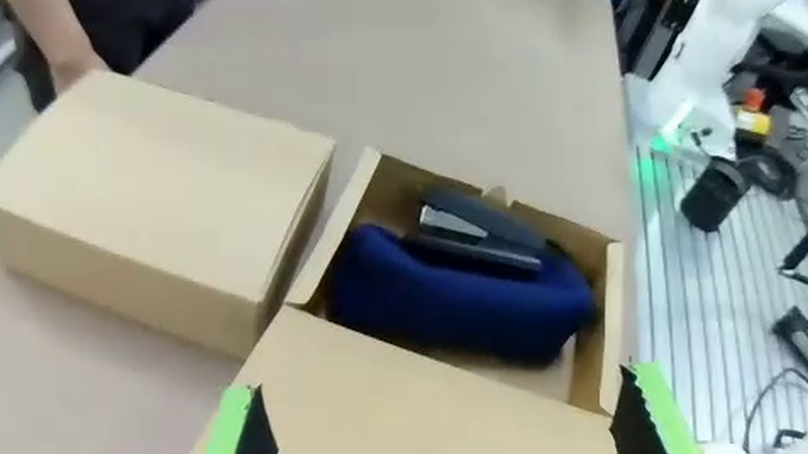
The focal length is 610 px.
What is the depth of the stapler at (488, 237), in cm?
52.0
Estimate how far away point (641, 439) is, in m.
0.117
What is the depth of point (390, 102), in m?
0.711
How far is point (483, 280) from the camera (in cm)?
46.7
